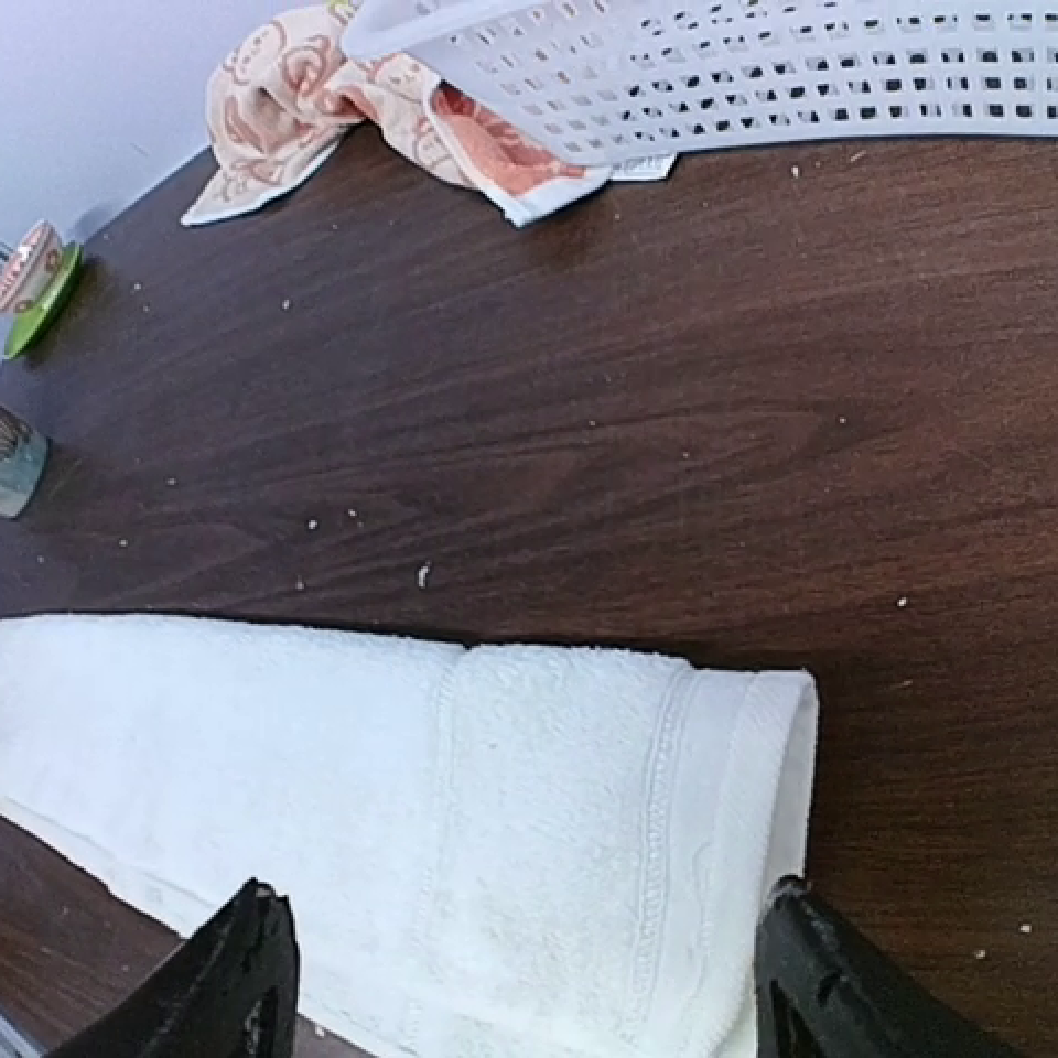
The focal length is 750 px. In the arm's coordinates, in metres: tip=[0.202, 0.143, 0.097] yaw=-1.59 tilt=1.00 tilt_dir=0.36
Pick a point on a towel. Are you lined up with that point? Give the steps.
Towel: at (525, 847)
Spot straight below the gripper: (695, 901)
Offset right in the picture ~ -0.049 m
Offset up in the picture ~ 0.016 m
Picture right, in the arm's axes = (cos(yaw), sin(yaw)) = (cos(-1.59), sin(-1.59)) = (-0.019, -1.000)
Picture up, in the arm's axes = (-sin(yaw), cos(yaw)) = (1.000, -0.019)
Move = offset right * picture right + offset up * picture up = -0.049 * (-0.019, -1.000) + 0.016 * (1.000, -0.019) = (0.017, 0.049) m
Goal = tip + move = (0.202, 0.143) + (0.017, 0.049) = (0.219, 0.192) m
Length of the move = sqrt(0.017**2 + 0.049**2) = 0.052 m
Lined up (within 0.02 m)? 0.052 >= 0.02, so no
